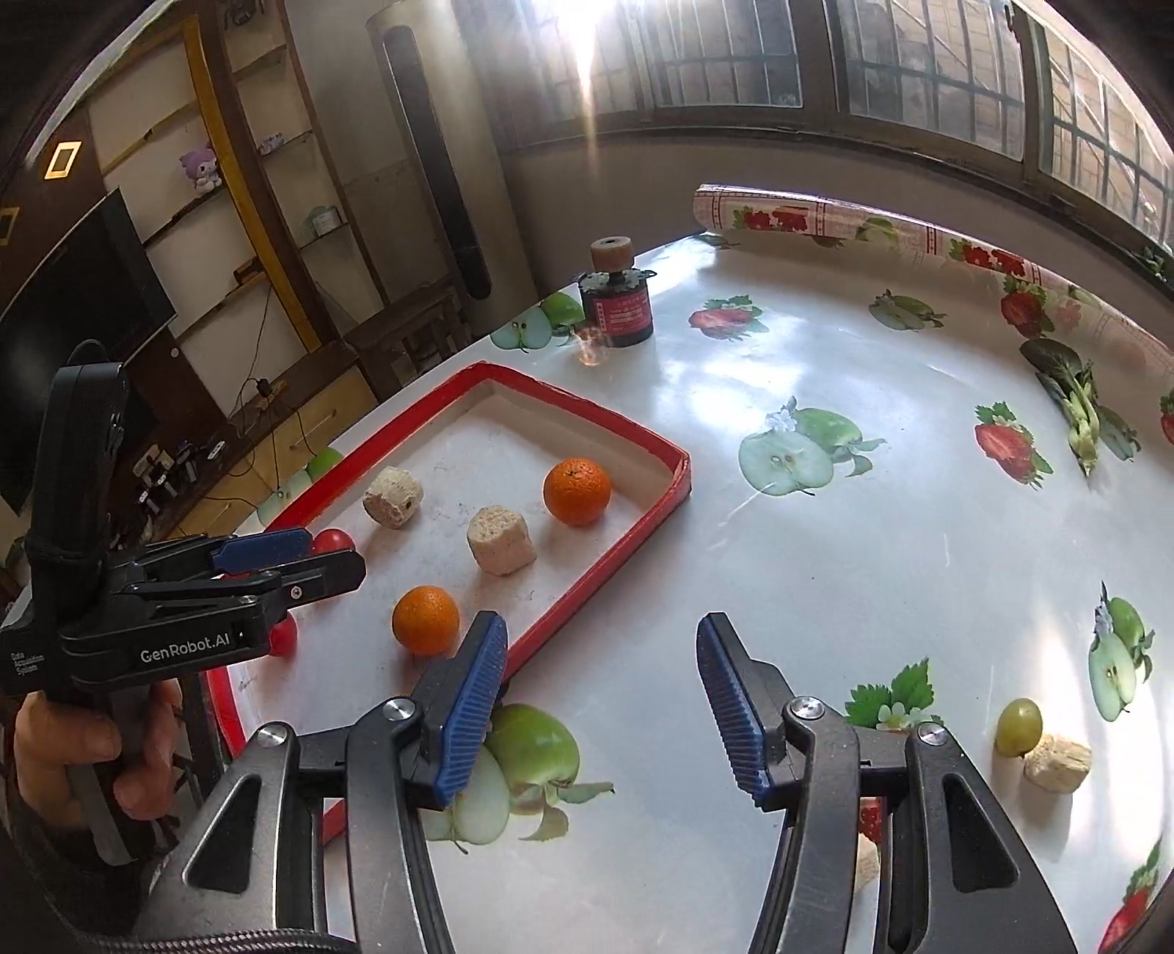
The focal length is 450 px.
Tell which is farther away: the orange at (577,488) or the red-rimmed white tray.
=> The red-rimmed white tray.
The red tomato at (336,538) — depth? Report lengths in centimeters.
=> 24.7 cm.
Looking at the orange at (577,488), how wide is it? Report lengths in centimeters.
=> 3.6 cm.
